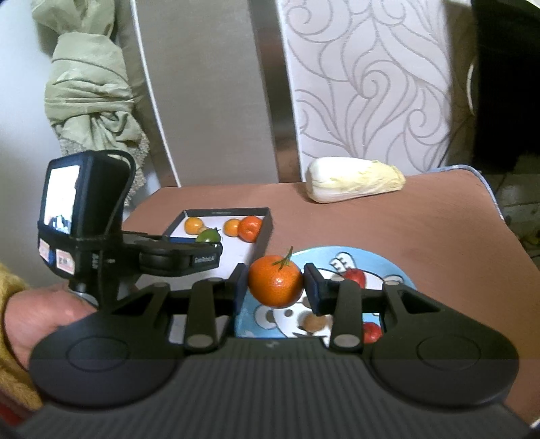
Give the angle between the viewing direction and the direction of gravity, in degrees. 56 degrees.
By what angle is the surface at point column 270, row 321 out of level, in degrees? 13 degrees.
